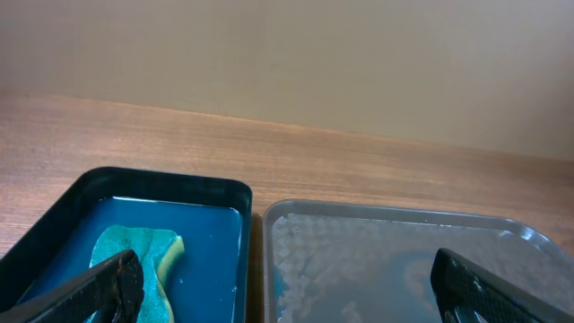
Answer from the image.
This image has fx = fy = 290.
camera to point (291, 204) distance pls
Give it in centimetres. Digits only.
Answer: 38.0
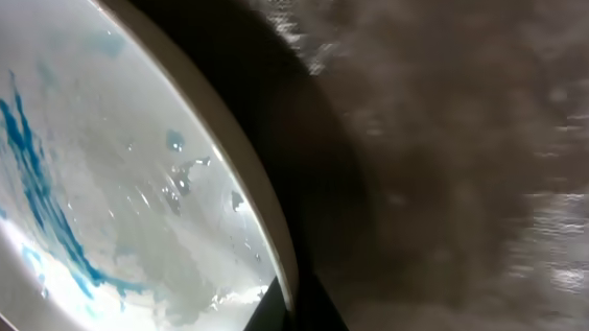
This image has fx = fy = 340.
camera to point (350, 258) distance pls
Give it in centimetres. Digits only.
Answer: 9.3
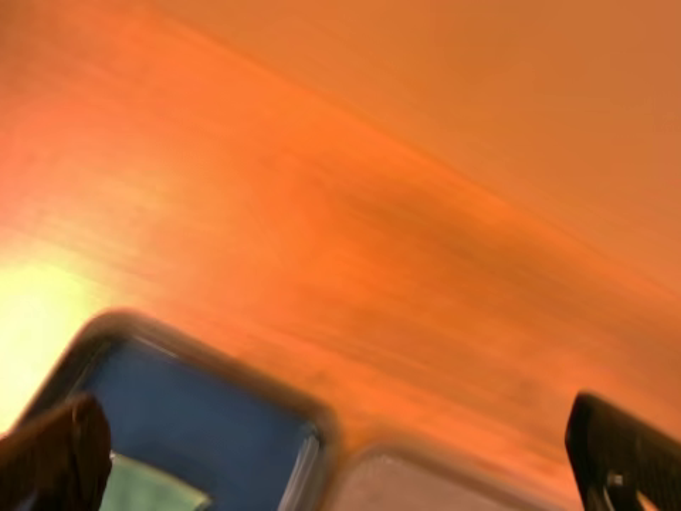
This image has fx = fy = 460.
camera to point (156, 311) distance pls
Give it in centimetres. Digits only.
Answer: 34.6
